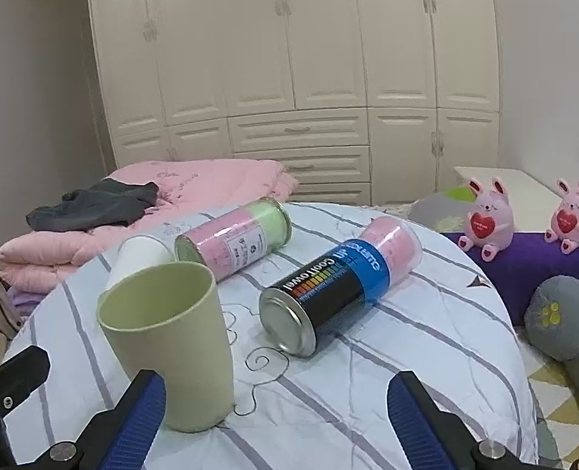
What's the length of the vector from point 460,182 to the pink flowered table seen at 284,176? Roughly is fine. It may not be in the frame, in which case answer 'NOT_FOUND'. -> NOT_FOUND
In terms of distance to the camera, which is greater: point 420,143 or the black-blue can? It may not be in the frame, in which case answer 'NOT_FOUND'. -> Of the pair point 420,143 and the black-blue can, the one farther out is point 420,143.
